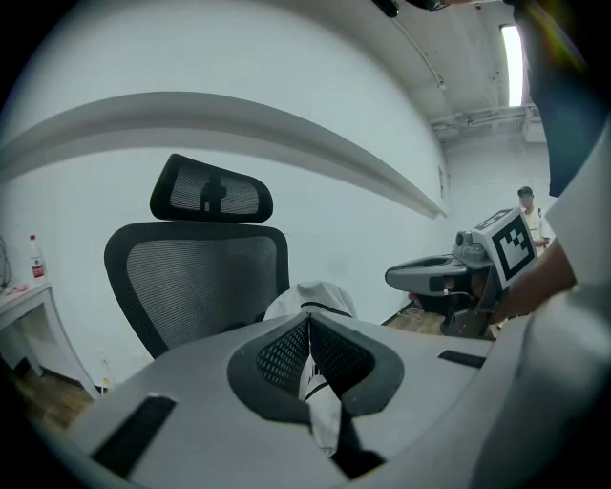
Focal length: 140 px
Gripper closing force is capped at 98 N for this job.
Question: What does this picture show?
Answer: A fisheye view of a white-walled room with a black mesh office chair, a gripper in the foreground, another device with a black-and-white marker on the right, and a person in the background.

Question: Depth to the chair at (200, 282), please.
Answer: 11.4 inches.

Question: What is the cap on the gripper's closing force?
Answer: The gripper's closing force is capped at 98 N.

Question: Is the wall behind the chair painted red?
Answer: No, the wall behind the chair is white.

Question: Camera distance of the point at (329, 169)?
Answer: 28.8 inches.

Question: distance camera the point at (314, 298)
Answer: 11.4 inches.

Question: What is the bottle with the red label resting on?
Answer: The bottle is on the white table at the left.

